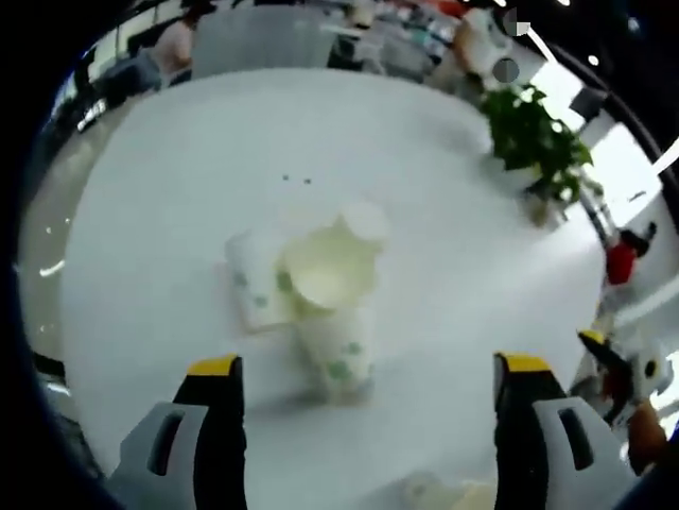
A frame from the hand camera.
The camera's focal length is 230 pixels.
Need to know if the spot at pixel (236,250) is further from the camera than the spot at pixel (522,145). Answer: no
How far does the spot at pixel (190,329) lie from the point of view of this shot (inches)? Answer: about 7.2 inches
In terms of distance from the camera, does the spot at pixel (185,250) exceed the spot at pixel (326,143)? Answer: no
